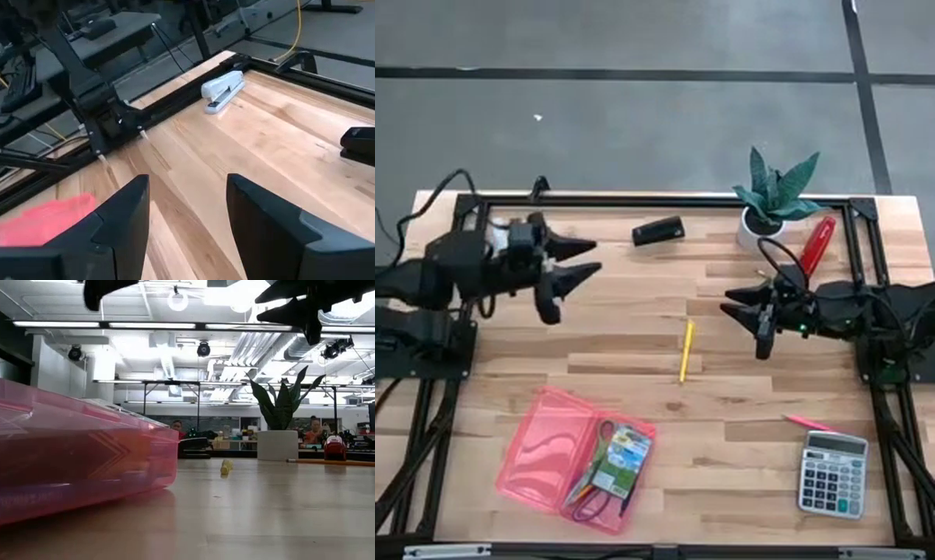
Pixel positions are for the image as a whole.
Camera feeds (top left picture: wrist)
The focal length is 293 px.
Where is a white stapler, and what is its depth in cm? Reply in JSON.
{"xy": [223, 89], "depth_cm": 64.1}
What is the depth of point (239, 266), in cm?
34.0
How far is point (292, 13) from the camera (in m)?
3.40
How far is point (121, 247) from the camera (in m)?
0.06
